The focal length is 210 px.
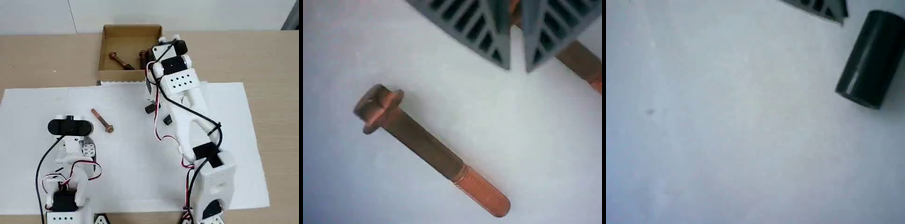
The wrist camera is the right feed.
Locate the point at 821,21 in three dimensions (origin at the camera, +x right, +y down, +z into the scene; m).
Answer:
(0.058, -0.073, 0.178)

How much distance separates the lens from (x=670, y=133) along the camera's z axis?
0.792ft

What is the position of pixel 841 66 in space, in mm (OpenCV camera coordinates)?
(79, -37, 189)

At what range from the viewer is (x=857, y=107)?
0.641ft

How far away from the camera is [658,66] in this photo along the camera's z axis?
21.6 centimetres

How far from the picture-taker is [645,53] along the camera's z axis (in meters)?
0.213

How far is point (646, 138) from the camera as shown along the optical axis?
9.77 inches

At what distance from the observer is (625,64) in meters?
0.219

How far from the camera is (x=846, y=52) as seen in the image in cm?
18.4

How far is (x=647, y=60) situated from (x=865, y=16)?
0.666 ft

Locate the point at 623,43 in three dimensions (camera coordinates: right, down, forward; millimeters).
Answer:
(-129, -65, 212)

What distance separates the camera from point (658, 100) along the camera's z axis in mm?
229

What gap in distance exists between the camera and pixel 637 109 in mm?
236

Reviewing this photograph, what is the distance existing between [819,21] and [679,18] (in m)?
0.125
